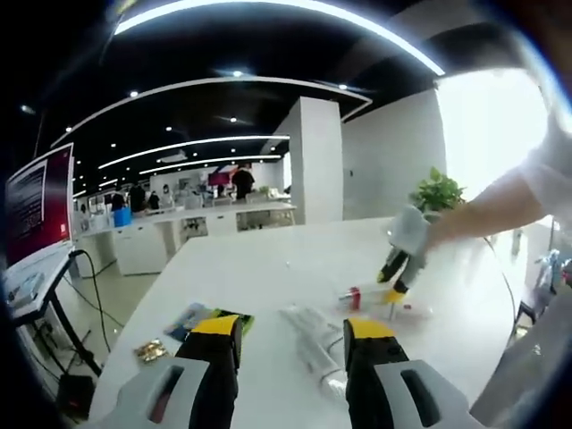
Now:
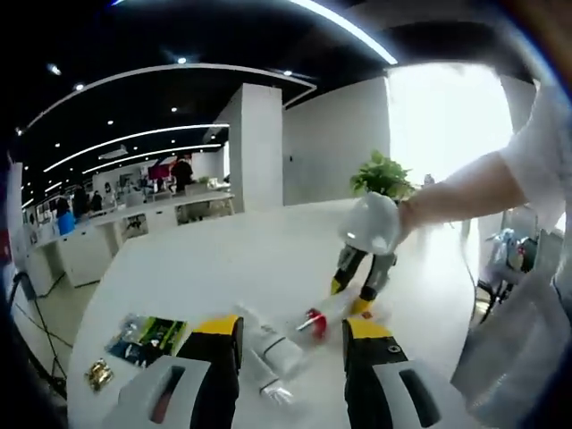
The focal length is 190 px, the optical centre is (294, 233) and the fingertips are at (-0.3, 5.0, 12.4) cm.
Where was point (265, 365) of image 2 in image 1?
[329, 358]
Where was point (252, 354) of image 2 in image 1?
[318, 348]
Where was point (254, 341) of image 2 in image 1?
[321, 337]
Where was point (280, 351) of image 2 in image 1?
[341, 347]
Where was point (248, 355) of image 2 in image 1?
[313, 349]
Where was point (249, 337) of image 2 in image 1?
[316, 333]
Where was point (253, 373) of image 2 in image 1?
[318, 363]
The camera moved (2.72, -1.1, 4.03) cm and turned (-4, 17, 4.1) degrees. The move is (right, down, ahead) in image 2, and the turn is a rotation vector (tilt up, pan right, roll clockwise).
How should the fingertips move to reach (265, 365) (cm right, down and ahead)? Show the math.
Match in image 1: (329, 358)
Lens distortion: too large to triangulate
Depth ≈ 18.5 cm
Right of the camera ≈ -3.4 cm
Down from the camera ≈ 16.0 cm
From the fingertips = (right, down, depth) - fingertips = (-3.4, 16.0, 18.5) - (-0.3, 5.0, 12.4) = (-3.1, 11.0, 6.1) cm
Between the fingers? no
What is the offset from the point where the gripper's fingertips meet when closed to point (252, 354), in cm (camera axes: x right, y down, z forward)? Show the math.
Match in image 1: (318, 348)
Lens distortion: too large to triangulate
Depth ≈ 20.0 cm
Right of the camera ≈ -5.3 cm
Down from the camera ≈ 15.3 cm
From the fingertips = (right, down, depth) - fingertips = (-5.3, 15.3, 20.0) - (-0.3, 5.0, 12.4) = (-5.0, 10.3, 7.6) cm
Between the fingers? no
